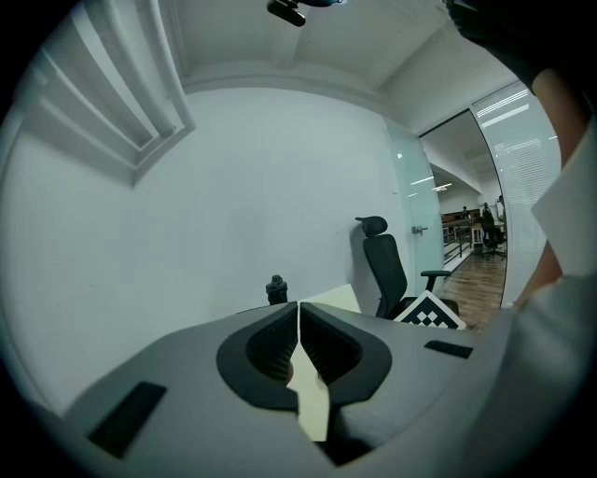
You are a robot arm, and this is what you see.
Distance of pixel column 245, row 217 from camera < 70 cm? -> No
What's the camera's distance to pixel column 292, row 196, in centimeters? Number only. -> 99.4
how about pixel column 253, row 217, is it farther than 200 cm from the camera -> No
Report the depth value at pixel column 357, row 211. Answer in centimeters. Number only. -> 114.6
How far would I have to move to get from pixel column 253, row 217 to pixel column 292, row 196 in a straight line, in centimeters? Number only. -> 31.5
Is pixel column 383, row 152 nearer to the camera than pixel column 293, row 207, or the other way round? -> pixel column 293, row 207
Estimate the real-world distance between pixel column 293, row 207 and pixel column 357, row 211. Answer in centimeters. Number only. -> 56.4
